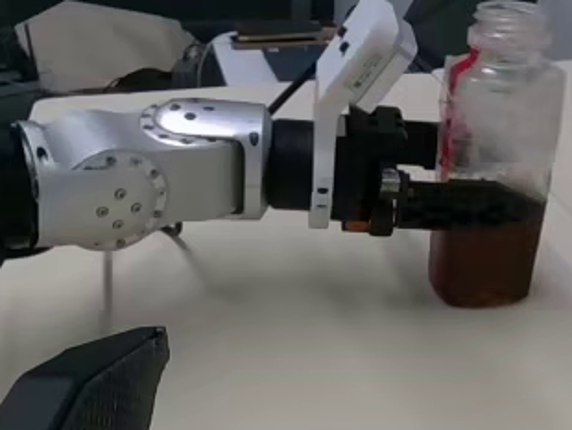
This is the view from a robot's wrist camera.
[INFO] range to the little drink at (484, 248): 386 mm
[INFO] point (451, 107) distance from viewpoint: 360 mm
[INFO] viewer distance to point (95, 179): 350 mm
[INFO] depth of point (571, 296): 408 mm
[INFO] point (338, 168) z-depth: 378 mm
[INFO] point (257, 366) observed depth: 361 mm
